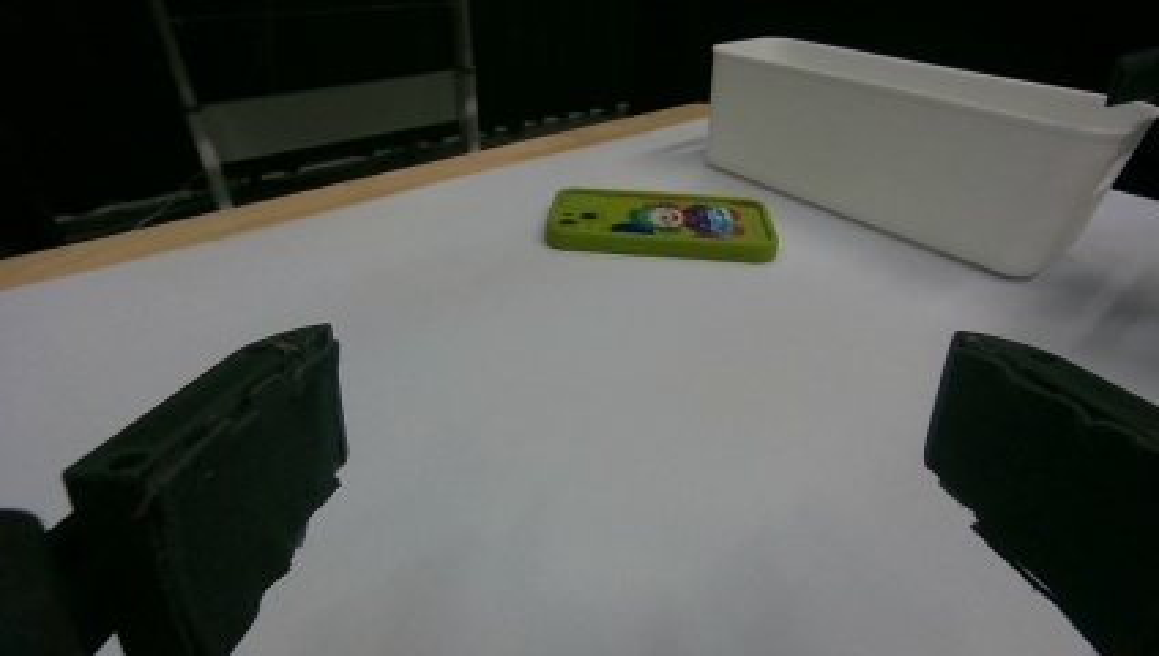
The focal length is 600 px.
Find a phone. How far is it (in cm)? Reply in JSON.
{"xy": [673, 225], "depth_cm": 39.5}
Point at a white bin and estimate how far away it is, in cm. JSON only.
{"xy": [971, 159], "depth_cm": 35.3}
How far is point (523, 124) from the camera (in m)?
2.554
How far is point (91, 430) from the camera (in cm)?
24.2
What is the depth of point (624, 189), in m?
0.434
